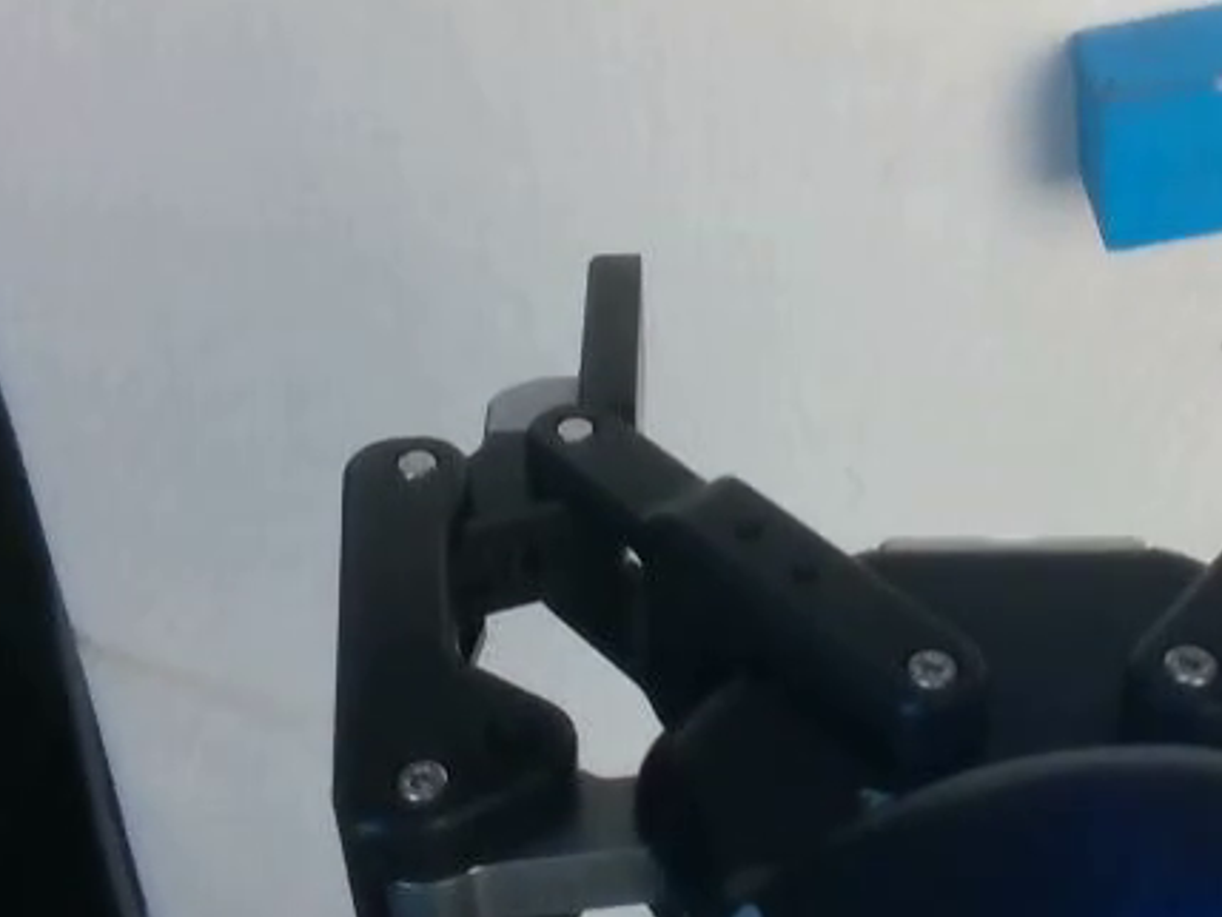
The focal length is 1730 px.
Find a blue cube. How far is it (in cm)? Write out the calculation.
Position in the image: (1177, 123)
Opposite edges: (1161, 16), (1199, 235)
Size in the image = √((1199 - 1161)² + (235 - 16)²) = 222 px
Physical size ≈ 6.6 cm
Distance = focal length · physical size / size in the image = 1730 · 6.6 / 222 = 51.4 cm
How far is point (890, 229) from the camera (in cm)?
56.7
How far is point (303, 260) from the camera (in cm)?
57.3
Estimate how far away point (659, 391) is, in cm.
60.9
